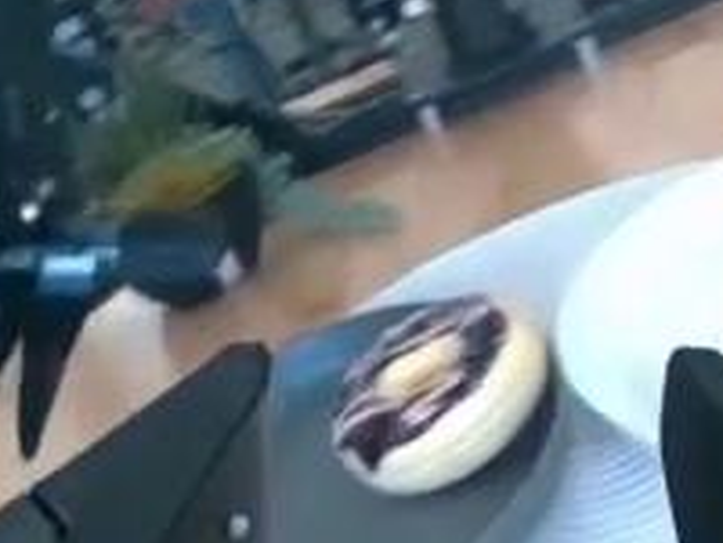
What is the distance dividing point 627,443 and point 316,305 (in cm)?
23.9

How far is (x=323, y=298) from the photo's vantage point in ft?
1.984

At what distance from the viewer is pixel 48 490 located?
7.4 centimetres

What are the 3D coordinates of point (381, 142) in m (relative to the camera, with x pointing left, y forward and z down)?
(-0.013, 0.762, -0.084)

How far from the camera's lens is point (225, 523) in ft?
0.262

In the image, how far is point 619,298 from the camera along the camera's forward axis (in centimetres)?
44.6

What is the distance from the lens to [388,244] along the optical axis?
0.628 metres

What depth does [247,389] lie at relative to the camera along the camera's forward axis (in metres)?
0.094

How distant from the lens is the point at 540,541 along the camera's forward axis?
371 mm

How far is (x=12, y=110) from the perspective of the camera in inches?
16.63

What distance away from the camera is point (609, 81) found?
0.693 meters

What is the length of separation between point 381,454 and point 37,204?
0.155 m

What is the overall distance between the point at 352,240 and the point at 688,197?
0.229m

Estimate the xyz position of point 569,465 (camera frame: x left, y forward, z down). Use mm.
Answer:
(-70, 398, 65)

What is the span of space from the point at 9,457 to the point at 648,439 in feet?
1.206

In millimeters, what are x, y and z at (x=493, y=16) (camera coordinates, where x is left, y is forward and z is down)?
(-84, 735, -162)

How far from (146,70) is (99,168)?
67 millimetres

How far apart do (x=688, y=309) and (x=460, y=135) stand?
306 mm
